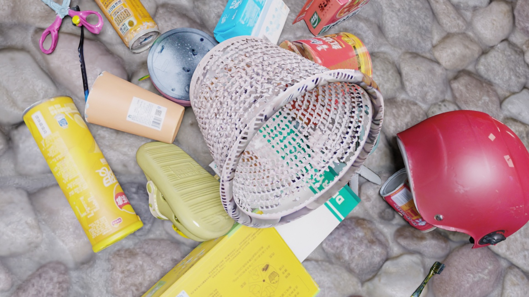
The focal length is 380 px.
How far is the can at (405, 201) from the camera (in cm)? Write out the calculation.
Opposite edges: (394, 173), (425, 232)
Real size across the view: about 11.2 cm
Apparent size = sqrt((425 - 394)^2 + (232 - 173)^2) = 67 px
Distance from the camera = focal length * real size / apparent size = 380 * 11.2 / 67 = 63.5 cm
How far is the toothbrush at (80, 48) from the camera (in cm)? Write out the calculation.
Opposite edges: (76, 5), (86, 100)
Real size across the view: about 14.6 cm
Apparent size = sqrt((86 - 76)^2 + (100 - 5)^2) = 96 px
Distance from the camera = focal length * real size / apparent size = 380 * 14.6 / 96 = 57.8 cm
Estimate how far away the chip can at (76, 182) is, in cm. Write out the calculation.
Opposite edges: (44, 99), (120, 240)
Real size across the view: about 22.1 cm
Apparent size = sqrt((120 - 44)^2 + (240 - 99)^2) = 160 px
Distance from the camera = focal length * real size / apparent size = 380 * 22.1 / 160 = 52.5 cm
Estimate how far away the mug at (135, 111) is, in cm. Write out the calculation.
Opposite edges: (89, 93), (179, 126)
Real size across the view: about 14.1 cm
Apparent size = sqrt((179 - 89)^2 + (126 - 93)^2) = 96 px
Distance from the camera = focal length * real size / apparent size = 380 * 14.1 / 96 = 55.8 cm
